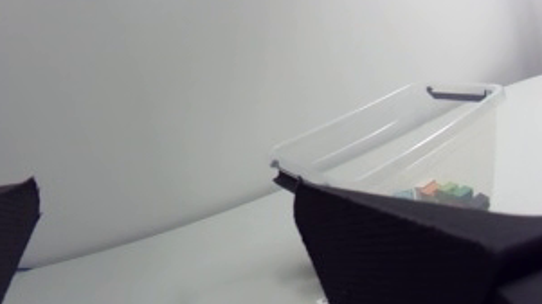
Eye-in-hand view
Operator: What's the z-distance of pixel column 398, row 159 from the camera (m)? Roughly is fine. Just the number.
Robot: 0.38
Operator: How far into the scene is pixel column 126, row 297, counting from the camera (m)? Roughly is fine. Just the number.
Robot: 0.58
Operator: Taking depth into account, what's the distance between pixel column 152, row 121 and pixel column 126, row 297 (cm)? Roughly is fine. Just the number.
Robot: 33
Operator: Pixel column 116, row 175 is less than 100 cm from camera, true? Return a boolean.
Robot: True
